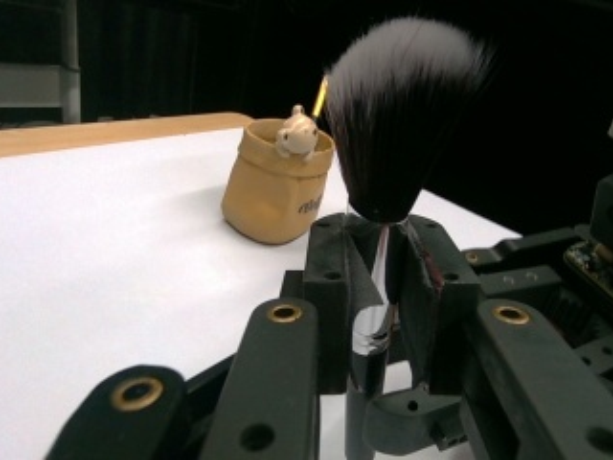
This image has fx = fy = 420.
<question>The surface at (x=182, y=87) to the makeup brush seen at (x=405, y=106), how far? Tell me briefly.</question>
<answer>Best guess: 2.300 m.</answer>
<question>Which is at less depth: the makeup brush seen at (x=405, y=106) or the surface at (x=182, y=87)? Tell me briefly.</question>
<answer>The makeup brush seen at (x=405, y=106) is closer to the camera.</answer>
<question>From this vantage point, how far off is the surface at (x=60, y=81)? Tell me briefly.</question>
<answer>The depth is 1.564 m.</answer>
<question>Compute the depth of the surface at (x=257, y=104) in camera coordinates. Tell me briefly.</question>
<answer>The camera is 1.253 m from the surface at (x=257, y=104).</answer>
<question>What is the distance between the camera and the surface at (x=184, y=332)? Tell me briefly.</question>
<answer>Estimated at 0.237 m.</answer>
